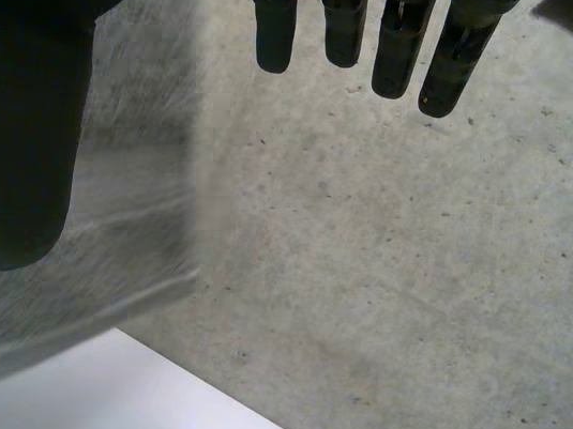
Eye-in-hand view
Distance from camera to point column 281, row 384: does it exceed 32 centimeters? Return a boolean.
True
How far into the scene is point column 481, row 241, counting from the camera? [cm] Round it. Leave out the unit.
68
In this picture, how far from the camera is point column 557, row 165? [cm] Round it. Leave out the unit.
67
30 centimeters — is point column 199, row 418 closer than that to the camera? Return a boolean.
False
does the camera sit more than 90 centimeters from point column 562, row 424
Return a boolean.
False
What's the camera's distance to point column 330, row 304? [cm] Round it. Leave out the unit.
72
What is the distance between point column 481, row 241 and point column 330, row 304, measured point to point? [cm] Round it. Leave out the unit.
26
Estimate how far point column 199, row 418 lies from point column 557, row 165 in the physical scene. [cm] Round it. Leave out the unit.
67
